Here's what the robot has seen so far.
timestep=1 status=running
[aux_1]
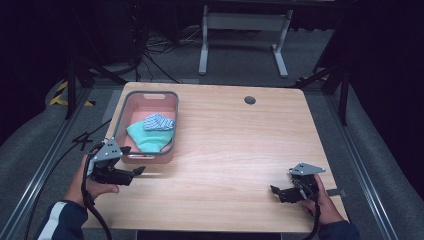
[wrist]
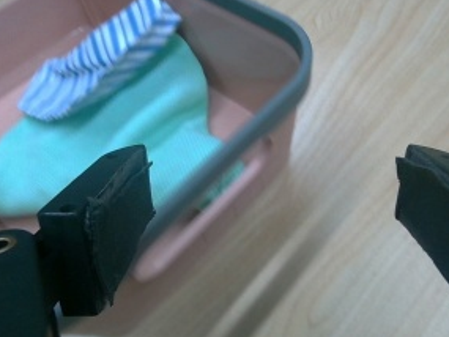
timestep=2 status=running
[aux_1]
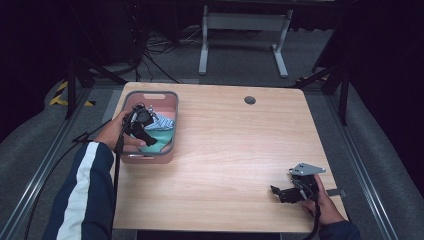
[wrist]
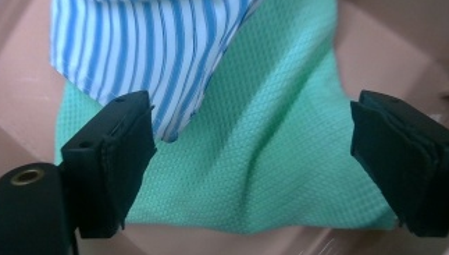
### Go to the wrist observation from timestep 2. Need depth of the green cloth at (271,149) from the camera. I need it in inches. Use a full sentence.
Seen from the camera, the green cloth at (271,149) lies at a depth of 5.4 in.

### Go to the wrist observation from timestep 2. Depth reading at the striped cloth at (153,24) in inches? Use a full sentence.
The range from the camera to the striped cloth at (153,24) is 5.0 in.

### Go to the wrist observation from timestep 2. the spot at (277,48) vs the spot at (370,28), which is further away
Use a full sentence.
Depth comparison of the spot at (277,48) and the spot at (370,28): the farther is the spot at (370,28).

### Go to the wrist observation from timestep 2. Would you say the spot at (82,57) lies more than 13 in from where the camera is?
No.

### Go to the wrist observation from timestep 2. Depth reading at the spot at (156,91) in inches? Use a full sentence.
The spot at (156,91) appears at a camera distance of 5.1 in.

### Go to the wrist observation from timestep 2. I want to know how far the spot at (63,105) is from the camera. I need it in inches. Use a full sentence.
The z-distance from the camera to the spot at (63,105) is 6.2 in.

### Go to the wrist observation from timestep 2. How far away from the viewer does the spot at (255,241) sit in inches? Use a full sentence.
The distance between the lens and the spot at (255,241) is 6.5 in.

